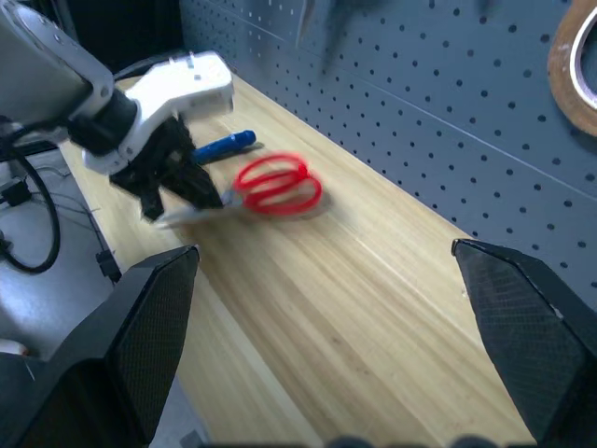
Question: Which is closest to the camera between the point at (477, 21) and the point at (154, 283)? Answer in JSON.
Answer: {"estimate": "point at (154, 283)"}

Question: Depth order question: does the point at (590, 124) come after the point at (352, 34) going away from the camera? Answer in JSON.
Answer: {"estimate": false}

Question: Range to the point at (585, 218) in centimetres? Answer in JSON.
Answer: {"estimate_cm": 27.2}

Question: How far away does the point at (256, 391) sit from the point where this was shot in centimetres? Answer in JSON.
Answer: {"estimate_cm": 24.4}

Question: Tell me the distance between the point at (375, 111) and the point at (256, 391). Answer in centimetres. Answer in JSON.
Answer: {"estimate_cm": 30.1}

Question: So how far away from us is the point at (375, 111) in this picture in centimetres? Answer in JSON.
Answer: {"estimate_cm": 39.6}

